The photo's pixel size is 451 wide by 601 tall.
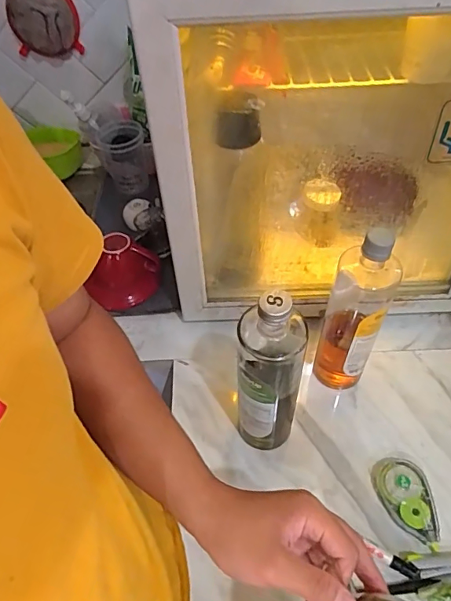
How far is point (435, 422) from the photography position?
636mm

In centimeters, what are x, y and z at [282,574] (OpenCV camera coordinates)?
(4.0, 19.2, 32.4)

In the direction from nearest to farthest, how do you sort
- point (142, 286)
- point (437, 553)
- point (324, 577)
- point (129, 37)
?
point (324, 577), point (437, 553), point (142, 286), point (129, 37)

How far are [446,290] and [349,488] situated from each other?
32.6cm

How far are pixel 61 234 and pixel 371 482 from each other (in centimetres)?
48.5

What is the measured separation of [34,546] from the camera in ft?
0.719

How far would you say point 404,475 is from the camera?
22.51 inches

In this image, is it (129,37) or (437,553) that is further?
(129,37)

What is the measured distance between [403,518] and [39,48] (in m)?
1.015

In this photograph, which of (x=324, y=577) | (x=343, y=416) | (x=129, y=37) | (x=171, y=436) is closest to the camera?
(x=324, y=577)

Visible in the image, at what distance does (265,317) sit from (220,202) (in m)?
0.243

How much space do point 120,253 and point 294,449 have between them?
41.1 cm

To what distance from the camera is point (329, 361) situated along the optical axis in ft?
2.104

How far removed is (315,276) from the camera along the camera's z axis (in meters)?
0.672

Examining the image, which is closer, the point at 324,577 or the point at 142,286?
the point at 324,577

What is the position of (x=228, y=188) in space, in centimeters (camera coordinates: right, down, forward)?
(0.4, -14.4, 59.6)

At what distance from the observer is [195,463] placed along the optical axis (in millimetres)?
378

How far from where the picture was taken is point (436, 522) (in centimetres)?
54.2

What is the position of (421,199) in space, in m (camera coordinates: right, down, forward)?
(0.246, -0.127, 0.582)

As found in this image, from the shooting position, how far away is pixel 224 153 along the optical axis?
555 millimetres

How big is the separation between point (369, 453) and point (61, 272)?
1.553ft

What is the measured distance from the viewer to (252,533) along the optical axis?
33.8cm

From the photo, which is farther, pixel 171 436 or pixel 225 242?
pixel 225 242
